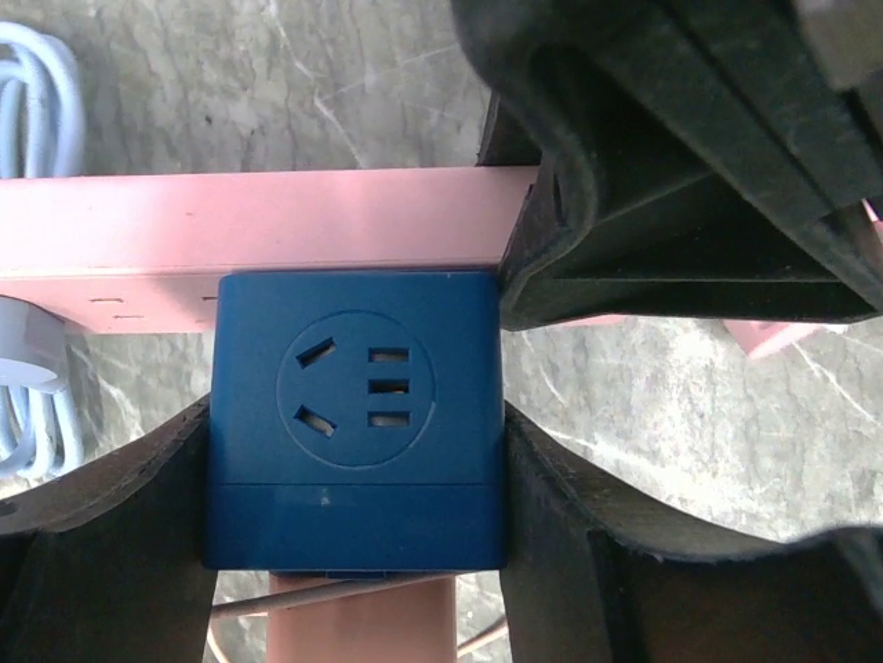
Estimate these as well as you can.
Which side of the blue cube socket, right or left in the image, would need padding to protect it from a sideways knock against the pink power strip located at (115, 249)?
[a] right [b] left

b

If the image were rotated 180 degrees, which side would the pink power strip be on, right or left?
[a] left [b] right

b

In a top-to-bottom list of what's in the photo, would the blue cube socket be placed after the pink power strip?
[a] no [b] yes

b

